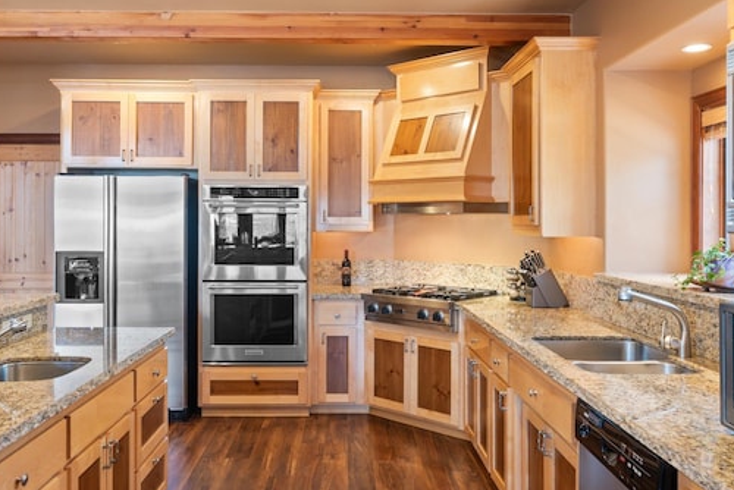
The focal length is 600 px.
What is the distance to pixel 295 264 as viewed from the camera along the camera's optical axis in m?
4.23

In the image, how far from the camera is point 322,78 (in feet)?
15.7

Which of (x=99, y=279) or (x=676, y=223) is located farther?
(x=99, y=279)

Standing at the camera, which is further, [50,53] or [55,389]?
[50,53]

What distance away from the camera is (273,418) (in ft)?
14.0

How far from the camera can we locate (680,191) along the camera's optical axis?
124 inches

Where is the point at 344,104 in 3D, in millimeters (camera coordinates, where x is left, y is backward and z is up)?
(173, -4485, 1061)

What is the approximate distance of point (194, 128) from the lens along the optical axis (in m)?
4.30

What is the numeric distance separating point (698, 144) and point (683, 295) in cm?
108

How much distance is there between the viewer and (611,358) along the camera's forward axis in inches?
106

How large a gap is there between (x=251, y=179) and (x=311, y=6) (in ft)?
4.25

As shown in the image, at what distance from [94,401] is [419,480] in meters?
1.90

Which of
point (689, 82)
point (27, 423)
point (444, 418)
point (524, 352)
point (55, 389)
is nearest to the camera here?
point (27, 423)

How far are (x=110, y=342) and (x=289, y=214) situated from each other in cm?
187

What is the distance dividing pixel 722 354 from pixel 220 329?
133 inches

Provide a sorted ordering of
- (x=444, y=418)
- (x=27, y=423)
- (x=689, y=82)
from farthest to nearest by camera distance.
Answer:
1. (x=444, y=418)
2. (x=689, y=82)
3. (x=27, y=423)

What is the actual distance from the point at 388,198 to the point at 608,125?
5.08 feet

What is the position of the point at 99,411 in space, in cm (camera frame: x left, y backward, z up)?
(92, -205, -57)

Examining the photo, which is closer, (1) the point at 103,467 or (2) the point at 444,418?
(1) the point at 103,467

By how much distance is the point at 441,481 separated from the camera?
327cm

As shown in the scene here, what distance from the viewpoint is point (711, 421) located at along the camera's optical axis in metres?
1.59

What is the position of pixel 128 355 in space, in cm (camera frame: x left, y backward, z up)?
(93, -233, -43)

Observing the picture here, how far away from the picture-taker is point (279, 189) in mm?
4213
